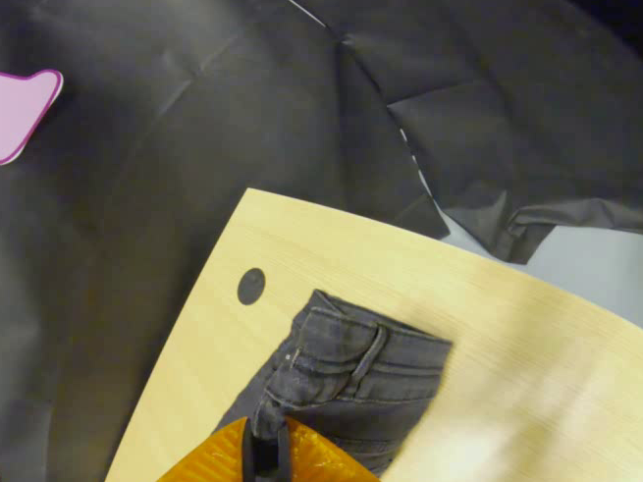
What's the camera depth reading for pixel <285, 455>? Measure in mm. Answer: 86
For pixel <208, 321> and pixel <303, 274>, how much farther from the camera is the first? Measure in mm. Answer: 80
How far into the scene is pixel <474, 142>, counting from the camera? Measure in mm. Answer: 714
Camera-wise, pixel <262, 72> or pixel <157, 110>, which is closer? Answer: pixel <157, 110>
What's the as-the-crow-flies distance from pixel <157, 110> to pixel <285, 455>? Measure in mm. Answer: 514
Is pixel <212, 343> nearer than 200 millimetres to the camera or not? Answer: no
